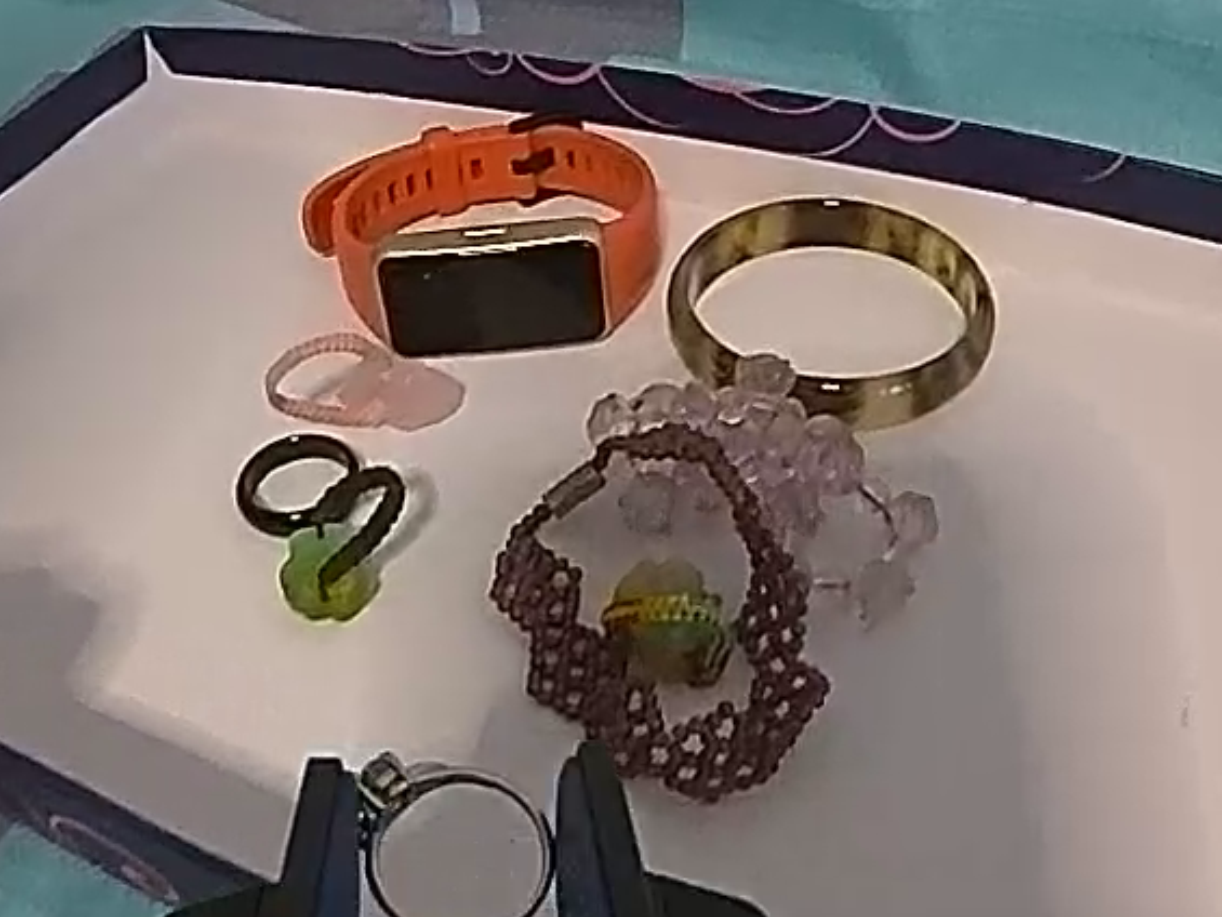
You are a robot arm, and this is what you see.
Length of the straight line joining the orange watch at [435, 288] and the braided charm at [578, 669] (m)? No need to be exact.
~0.08 m

Find the true width of the orange watch at [435, 288]. (in m) No need to be exact.
~0.06 m

Which is the closer of the two, the braided charm at [578, 669] or the orange watch at [435, 288]?
The braided charm

